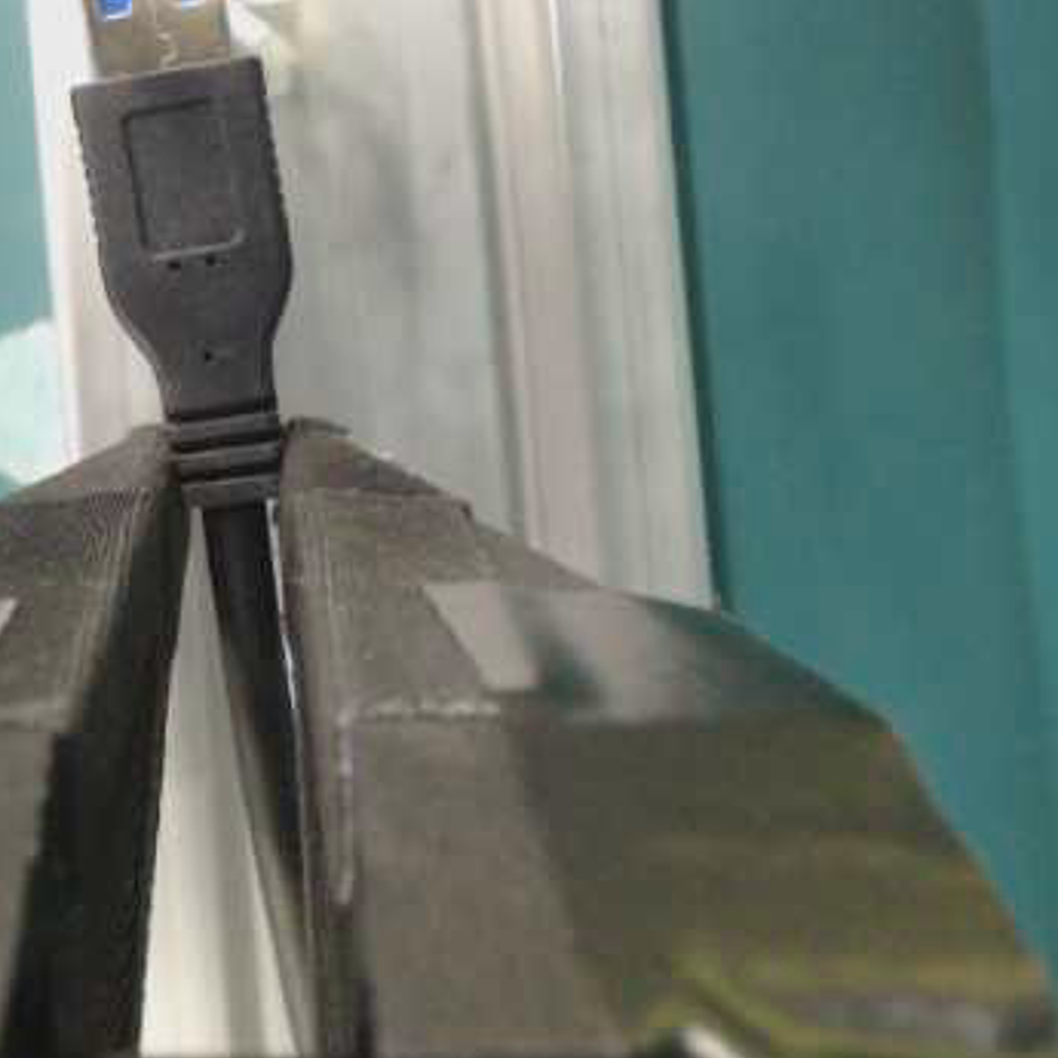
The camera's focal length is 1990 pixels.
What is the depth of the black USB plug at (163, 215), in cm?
16.0
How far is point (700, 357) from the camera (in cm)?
21.6
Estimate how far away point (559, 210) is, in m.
0.192
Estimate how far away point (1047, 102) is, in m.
0.218
